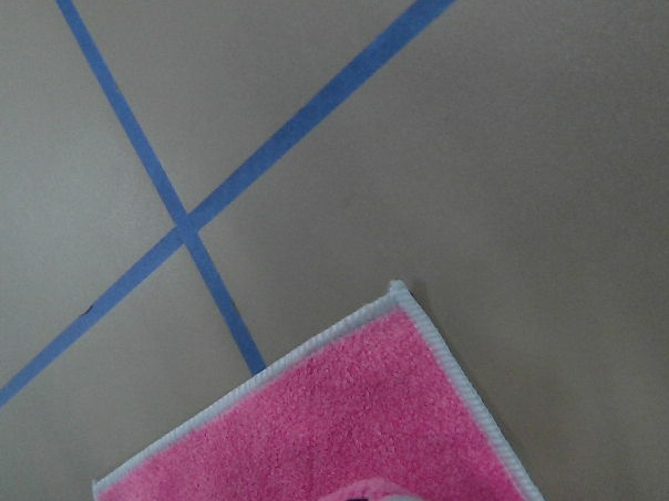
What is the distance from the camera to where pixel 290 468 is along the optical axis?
23.6 centimetres

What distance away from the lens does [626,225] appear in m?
0.163

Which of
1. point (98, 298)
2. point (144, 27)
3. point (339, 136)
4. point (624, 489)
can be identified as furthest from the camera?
point (98, 298)

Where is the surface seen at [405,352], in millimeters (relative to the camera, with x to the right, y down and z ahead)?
(28, 40, 203)

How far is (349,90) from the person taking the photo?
20.4 centimetres

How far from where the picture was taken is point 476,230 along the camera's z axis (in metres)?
0.186

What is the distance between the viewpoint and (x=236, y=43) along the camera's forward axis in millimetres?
228

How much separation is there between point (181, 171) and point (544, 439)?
197 millimetres

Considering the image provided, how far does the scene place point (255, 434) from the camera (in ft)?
0.799

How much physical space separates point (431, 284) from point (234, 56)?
0.438ft

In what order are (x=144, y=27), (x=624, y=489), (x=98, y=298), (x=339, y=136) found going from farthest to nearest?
(x=98, y=298) → (x=144, y=27) → (x=339, y=136) → (x=624, y=489)

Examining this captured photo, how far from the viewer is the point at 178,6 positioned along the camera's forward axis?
242 mm

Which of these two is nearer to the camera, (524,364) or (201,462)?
(524,364)

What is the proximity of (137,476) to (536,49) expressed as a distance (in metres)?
0.291

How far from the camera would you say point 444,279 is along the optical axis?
7.63 inches

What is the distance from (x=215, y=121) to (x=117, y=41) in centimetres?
7.9

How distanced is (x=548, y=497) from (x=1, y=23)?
386mm

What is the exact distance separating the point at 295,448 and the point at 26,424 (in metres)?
0.226

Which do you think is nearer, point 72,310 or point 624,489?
point 624,489

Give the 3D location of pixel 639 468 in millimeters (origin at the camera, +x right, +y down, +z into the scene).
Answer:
(101, 72, 169)

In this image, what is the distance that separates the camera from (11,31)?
308 mm

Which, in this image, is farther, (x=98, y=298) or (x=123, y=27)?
(x=98, y=298)

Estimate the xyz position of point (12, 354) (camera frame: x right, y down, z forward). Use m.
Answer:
(-0.220, 0.071, 0.345)
